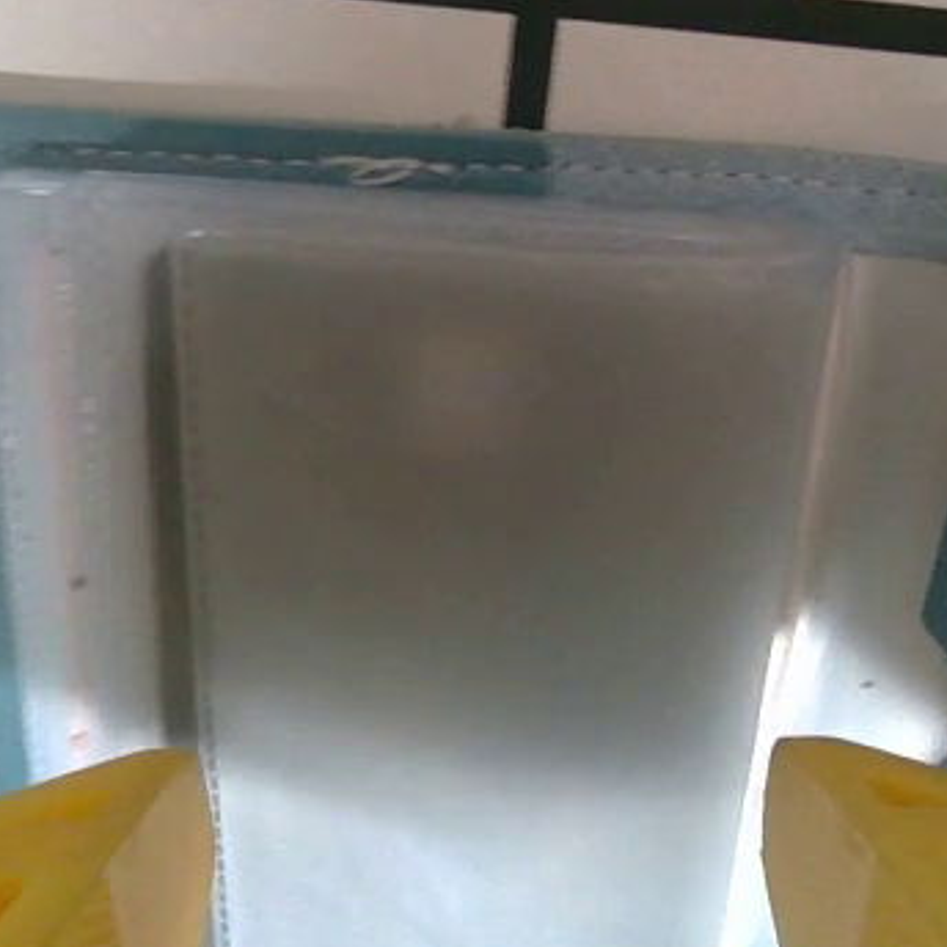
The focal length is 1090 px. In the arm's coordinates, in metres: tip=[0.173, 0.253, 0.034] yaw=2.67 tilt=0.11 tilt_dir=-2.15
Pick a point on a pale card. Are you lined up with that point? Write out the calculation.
Pale card: pixel (477, 560)
Going straight down, the gripper lands at: (483, 733)
Gap right in the image ≈ -0.001 m
Gap up in the image ≈ 0.019 m
Image right, in the arm's axes = (cos(yaw), sin(yaw)) = (cos(2.67), sin(2.67)) = (-0.891, 0.454)
Image up, in the arm's axes = (-sin(yaw), cos(yaw)) = (-0.454, -0.891)
Move = gap right × image right + gap up × image up = -0.001 × (-0.891, 0.454) + 0.019 × (-0.454, -0.891) = (-0.008, -0.017) m
Target = tip + move = (0.173, 0.253) + (-0.008, -0.017) = (0.165, 0.236) m
Length of the move = √((-0.008)² + (-0.017)²) = 0.019 m
Lined up (within 0.02 m)? 0.019 < 0.02, so yes
